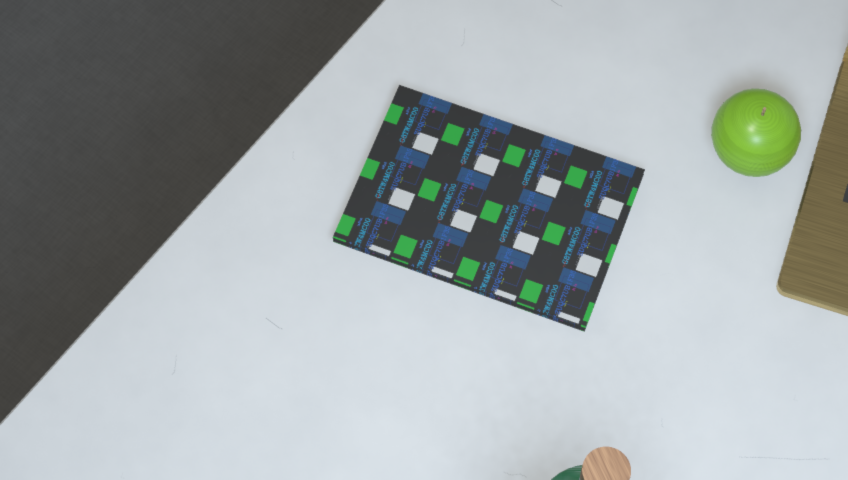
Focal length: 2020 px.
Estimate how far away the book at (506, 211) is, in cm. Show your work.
Physical span: about 21.3 cm
Edges: (366, 161), (614, 250)
Span in pixels = sqrt((614 - 366)^2 + (250 - 161)^2) = 263 px
Distance from the camera = focal length * physical span / span in pixels = 2020 * 21.3 / 263 = 163.6 cm
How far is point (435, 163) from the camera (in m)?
1.632
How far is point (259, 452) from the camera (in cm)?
154.7
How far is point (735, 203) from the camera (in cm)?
163.0
